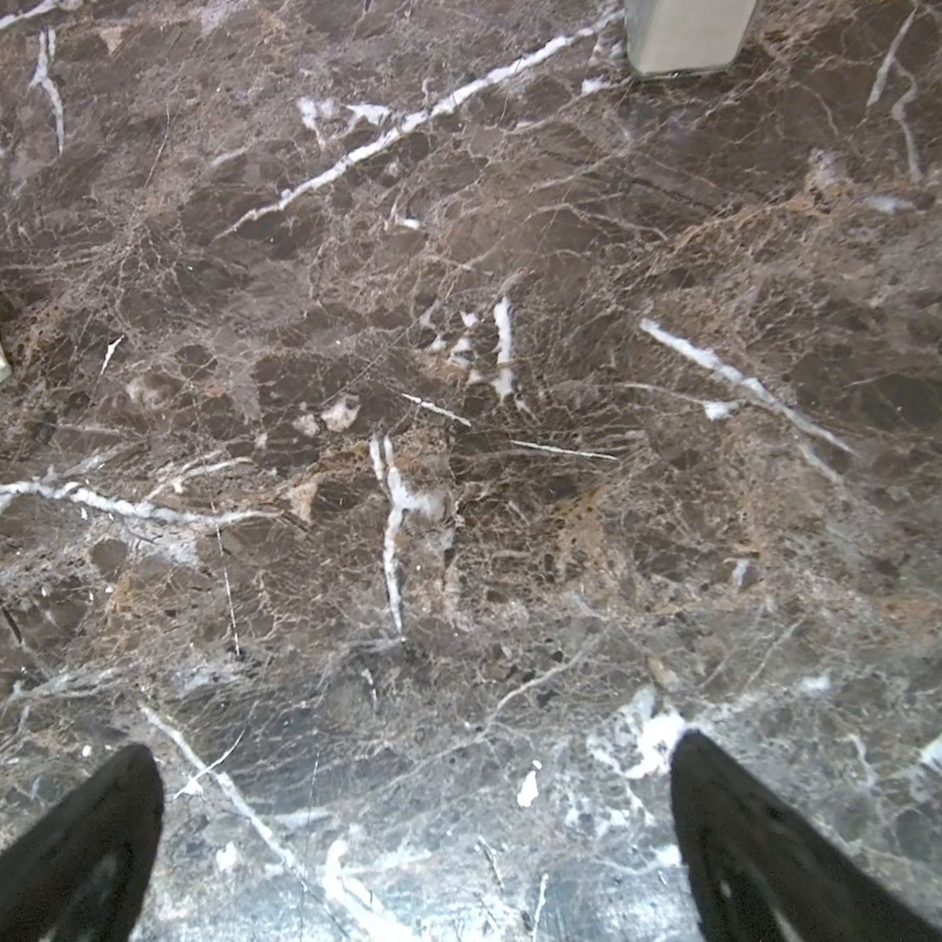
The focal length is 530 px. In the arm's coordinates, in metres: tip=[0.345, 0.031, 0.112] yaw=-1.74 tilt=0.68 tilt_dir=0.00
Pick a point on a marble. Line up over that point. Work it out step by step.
Marble: at (575, 358)
Spot straight below the gripper: (451, 675)
Error right in the image ≈ 0.050 m
Error up in the image ≈ 0.112 m
Image right, in the arm's axes = (cos(yaw), sin(yaw)) = (cos(-1.74), sin(-1.74)) = (-0.168, -0.986)
Image up, in the arm's axes = (-sin(yaw), cos(yaw)) = (0.986, -0.168)
Move = error right × image right + error up × image up = 0.050 × (-0.168, -0.986) + 0.112 × (0.986, -0.168) = (0.102, -0.068) m
New position = tip + move = (0.345, 0.031) + (0.102, -0.068) = (0.447, -0.037) m
Distance to move = √(0.102² + (-0.068)²) = 0.123 m
Lined up to begin with (within 0.02 m)? 0.123 ≥ 0.02, so no
